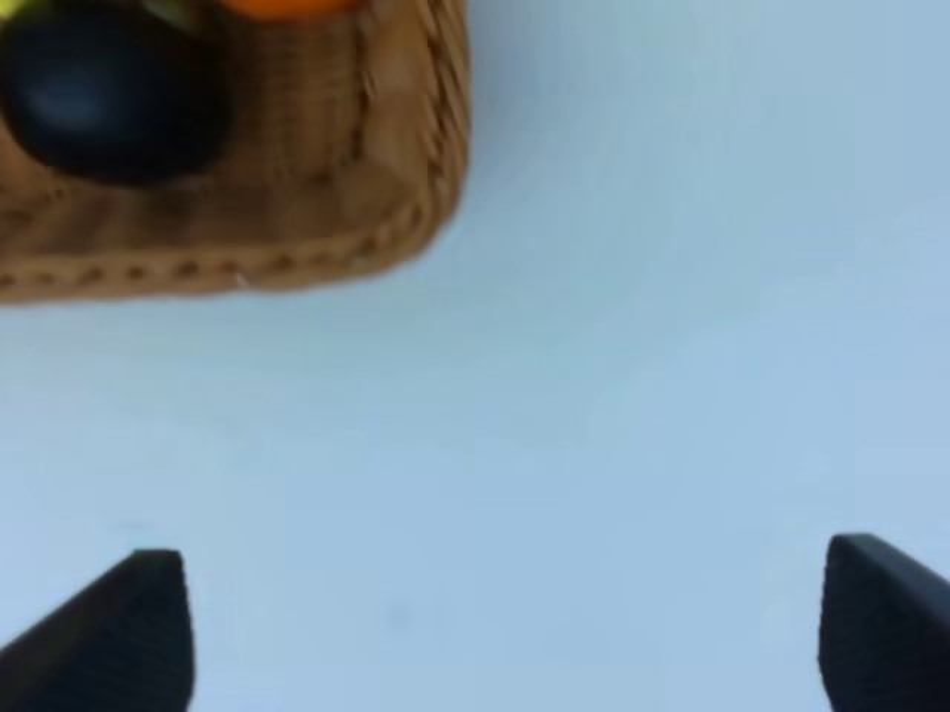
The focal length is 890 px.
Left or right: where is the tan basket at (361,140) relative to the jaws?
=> Left.
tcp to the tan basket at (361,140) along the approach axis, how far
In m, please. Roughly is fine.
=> 0.21 m.
